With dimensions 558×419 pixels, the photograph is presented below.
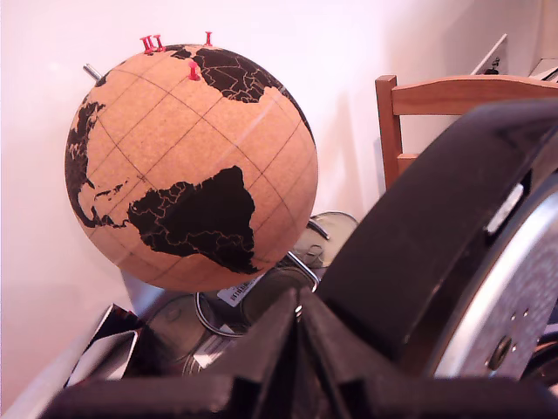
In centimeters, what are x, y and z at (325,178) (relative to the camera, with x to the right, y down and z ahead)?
(8.7, -6.0, 79.4)

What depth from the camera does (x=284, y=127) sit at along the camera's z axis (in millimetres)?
341

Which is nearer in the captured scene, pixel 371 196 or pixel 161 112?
pixel 161 112

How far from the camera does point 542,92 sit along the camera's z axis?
56.5 centimetres

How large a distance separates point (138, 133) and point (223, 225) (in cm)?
9.7

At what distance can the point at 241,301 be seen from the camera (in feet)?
1.678

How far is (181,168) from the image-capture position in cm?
30.1

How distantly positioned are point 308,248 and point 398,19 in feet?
1.919

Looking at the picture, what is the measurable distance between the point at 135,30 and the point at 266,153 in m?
0.264

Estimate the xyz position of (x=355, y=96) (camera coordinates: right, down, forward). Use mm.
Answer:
(147, -225, 796)

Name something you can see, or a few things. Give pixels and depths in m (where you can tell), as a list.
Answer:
- silver plate [514, 306]
- cork globe [187, 166]: 0.302 m

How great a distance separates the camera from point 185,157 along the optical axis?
0.300 metres

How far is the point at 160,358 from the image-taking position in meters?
0.469

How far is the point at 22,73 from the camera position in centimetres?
39.5

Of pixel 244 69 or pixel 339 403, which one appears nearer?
pixel 339 403

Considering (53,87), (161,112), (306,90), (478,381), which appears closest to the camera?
(478,381)

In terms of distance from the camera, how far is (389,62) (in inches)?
33.61
